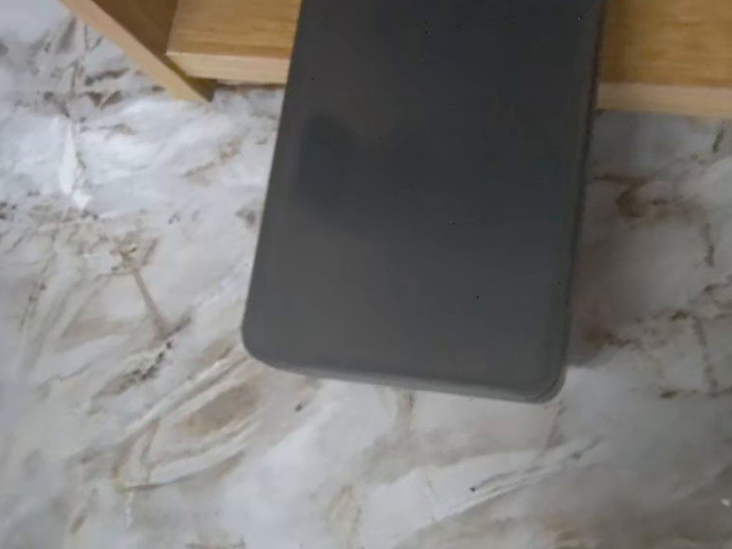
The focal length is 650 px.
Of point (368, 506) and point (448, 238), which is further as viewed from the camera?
point (368, 506)

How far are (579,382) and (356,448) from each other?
0.06 metres

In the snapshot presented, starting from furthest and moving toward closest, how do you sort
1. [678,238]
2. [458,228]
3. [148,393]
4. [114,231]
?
[114,231], [148,393], [678,238], [458,228]

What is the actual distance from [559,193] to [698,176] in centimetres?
5.7

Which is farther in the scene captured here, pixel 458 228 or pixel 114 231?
pixel 114 231

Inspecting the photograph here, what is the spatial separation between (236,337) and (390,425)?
5.6 cm

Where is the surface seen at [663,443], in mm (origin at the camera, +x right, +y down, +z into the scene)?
(73, 39, 147)

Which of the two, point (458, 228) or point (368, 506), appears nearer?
point (458, 228)

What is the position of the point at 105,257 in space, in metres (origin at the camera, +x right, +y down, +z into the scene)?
(-0.079, -0.003, 0.233)

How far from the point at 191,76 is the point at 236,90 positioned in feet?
0.04

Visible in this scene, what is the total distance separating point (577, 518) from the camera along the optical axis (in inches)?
5.94

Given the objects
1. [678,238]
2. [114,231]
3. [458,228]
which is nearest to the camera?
[458,228]

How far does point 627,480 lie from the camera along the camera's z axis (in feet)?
0.49

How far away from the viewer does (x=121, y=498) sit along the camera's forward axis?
206 mm

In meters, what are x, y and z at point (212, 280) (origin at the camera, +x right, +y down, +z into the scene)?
(-0.044, 0.003, 0.214)

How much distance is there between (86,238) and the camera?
238 mm

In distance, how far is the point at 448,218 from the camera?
141 mm

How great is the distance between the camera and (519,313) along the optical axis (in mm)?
129

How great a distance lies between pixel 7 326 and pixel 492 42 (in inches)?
7.14

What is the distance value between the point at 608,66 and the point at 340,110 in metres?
0.07

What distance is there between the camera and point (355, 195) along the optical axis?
0.15 m

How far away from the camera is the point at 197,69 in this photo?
8.58 inches

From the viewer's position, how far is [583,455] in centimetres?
15.5
